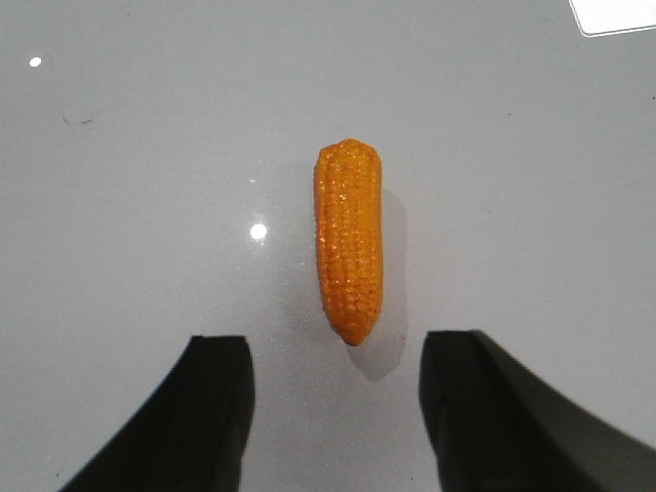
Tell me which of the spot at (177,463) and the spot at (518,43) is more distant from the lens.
spot at (518,43)
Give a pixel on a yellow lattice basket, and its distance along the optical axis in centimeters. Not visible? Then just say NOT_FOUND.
NOT_FOUND
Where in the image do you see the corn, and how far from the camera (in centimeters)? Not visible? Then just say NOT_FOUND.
(349,241), 30.2 centimeters
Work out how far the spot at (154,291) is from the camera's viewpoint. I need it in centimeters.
35.4
